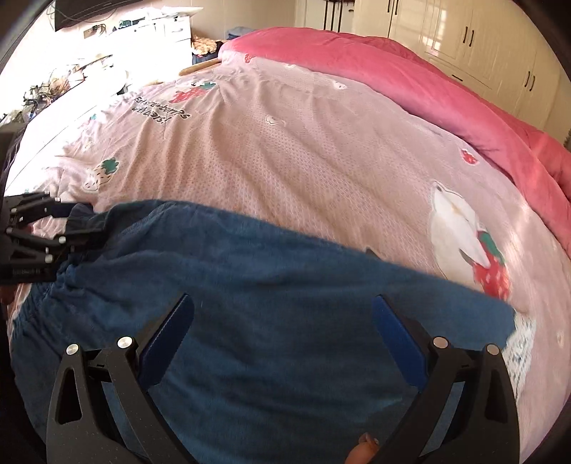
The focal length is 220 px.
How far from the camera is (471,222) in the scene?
0.185 metres

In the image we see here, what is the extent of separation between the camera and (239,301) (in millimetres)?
135

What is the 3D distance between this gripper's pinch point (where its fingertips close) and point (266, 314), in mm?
18

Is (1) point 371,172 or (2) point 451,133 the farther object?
(2) point 451,133

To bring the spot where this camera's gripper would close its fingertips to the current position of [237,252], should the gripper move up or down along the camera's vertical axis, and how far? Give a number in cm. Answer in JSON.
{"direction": "up", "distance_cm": 2.5}

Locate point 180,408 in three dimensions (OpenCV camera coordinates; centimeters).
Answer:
(-6.2, 10.4, 9.0)

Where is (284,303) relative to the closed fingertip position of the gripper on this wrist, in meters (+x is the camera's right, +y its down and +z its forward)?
(-0.001, 0.007, 0.006)

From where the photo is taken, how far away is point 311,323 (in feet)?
0.422

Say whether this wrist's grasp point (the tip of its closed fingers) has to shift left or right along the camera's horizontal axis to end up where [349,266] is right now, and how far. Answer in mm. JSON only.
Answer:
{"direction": "right", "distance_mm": 46}

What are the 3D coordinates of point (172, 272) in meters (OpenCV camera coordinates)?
(-0.077, 0.026, 0.137)

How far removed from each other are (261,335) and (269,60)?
61.0 centimetres

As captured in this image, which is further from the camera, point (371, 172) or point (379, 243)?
point (371, 172)

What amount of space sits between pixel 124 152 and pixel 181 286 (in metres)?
0.252

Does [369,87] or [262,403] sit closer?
[262,403]

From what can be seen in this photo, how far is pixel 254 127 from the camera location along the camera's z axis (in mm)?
269

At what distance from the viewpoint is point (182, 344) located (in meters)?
0.115

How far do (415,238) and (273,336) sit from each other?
0.151 m

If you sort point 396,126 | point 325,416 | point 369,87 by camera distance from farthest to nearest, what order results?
point 369,87 > point 396,126 > point 325,416

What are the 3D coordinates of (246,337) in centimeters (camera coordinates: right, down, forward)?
(-2.3, 6.2, 12.3)

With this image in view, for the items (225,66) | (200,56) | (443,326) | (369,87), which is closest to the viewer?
(443,326)

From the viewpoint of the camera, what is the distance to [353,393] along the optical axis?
0.103 meters

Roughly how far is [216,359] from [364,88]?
515 millimetres

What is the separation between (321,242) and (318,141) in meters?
0.153

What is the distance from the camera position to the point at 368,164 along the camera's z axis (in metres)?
0.232

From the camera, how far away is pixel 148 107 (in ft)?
1.115

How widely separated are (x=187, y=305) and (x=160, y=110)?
0.403 metres

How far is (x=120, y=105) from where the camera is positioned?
13.95 inches
